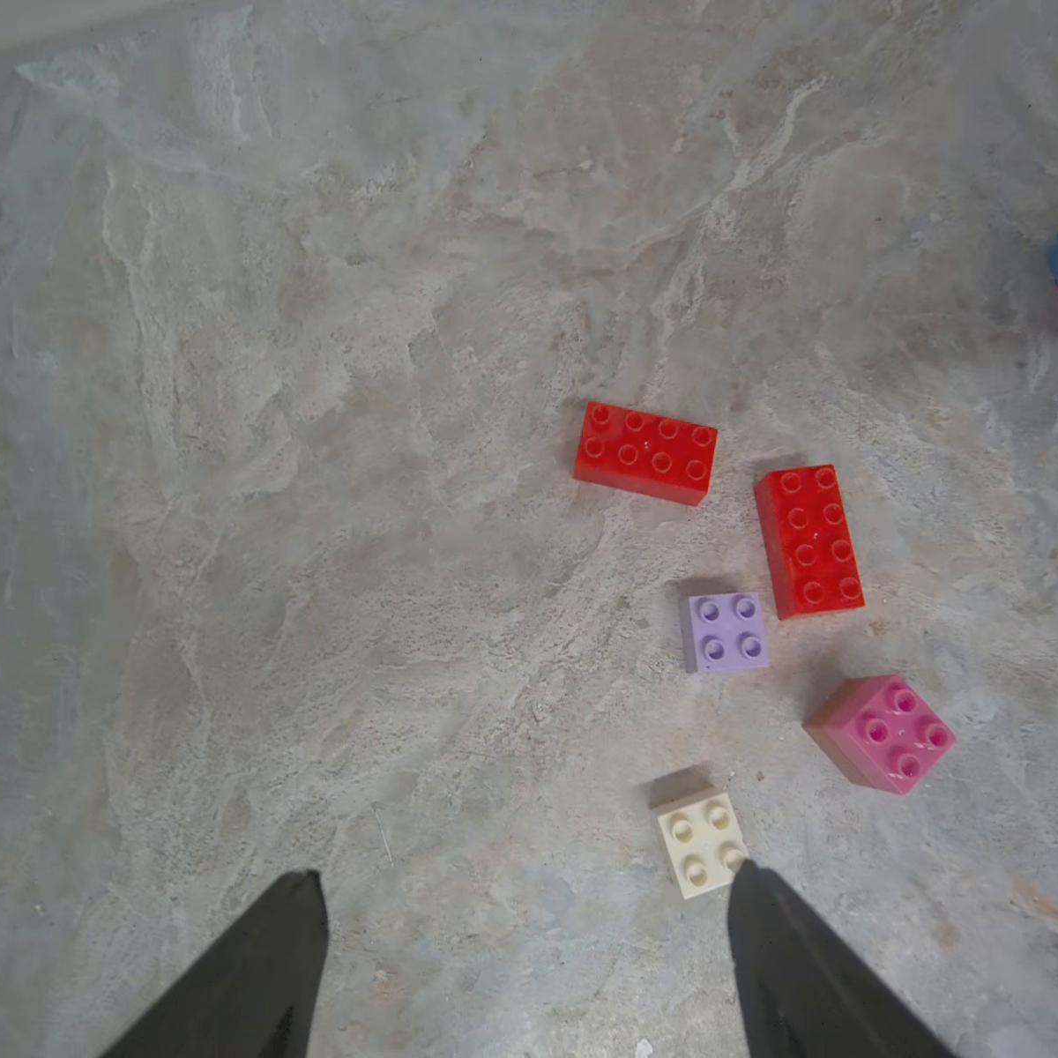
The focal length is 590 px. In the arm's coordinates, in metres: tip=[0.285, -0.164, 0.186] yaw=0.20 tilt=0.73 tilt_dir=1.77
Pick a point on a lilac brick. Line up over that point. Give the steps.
Lilac brick: pixel (720, 619)
Spot straight below the gripper: (531, 782)
Offset right in the image: about 0.082 m
Offset up in the image: about 0.063 m
Image right, in the arm's axes = (cos(yaw), sin(yaw)) = (cos(0.20), sin(0.20)) = (0.980, 0.199)
Image up, in the arm's axes = (-sin(yaw), cos(yaw)) = (-0.199, 0.980)
Move = offset right * image right + offset up * image up = 0.082 * (0.980, 0.199) + 0.063 * (-0.199, 0.980) = (0.068, 0.078) m
New position = tip + move = (0.285, -0.164) + (0.068, 0.078) = (0.353, -0.086) m
Length of the move = sqrt(0.068^2 + 0.078^2) = 0.103 m
Lined up to begin with (within 0.02 m)? 0.103 >= 0.02, so no
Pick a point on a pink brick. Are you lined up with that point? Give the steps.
Pink brick: pixel (879, 729)
Spot straight below the gripper: (531, 782)
Offset right in the image: about 0.138 m
Offset up in the image: about 0.020 m
Image right, in the arm's axes = (cos(yaw), sin(yaw)) = (cos(0.20), sin(0.20)) = (0.980, 0.199)
Image up, in the arm's axes = (-sin(yaw), cos(yaw)) = (-0.199, 0.980)
Move = offset right * image right + offset up * image up = 0.138 * (0.980, 0.199) + 0.020 * (-0.199, 0.980) = (0.131, 0.047) m
New position = tip + move = (0.285, -0.164) + (0.131, 0.047) = (0.416, -0.117) m
Length of the move = sqrt(0.131^2 + 0.047^2) = 0.139 m
Lined up (within 0.02 m)? 0.139 >= 0.02, so no
